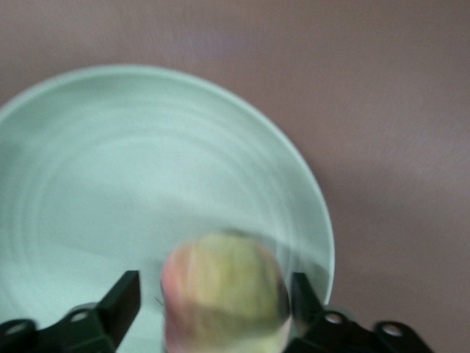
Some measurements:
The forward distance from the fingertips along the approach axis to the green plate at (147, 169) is 0.02 meters.
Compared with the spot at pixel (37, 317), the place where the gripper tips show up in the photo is higher.
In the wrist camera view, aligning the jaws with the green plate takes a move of 0.04 meters left and 0.06 meters up.
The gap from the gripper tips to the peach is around 0.03 meters.
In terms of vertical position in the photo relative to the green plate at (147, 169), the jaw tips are further down.
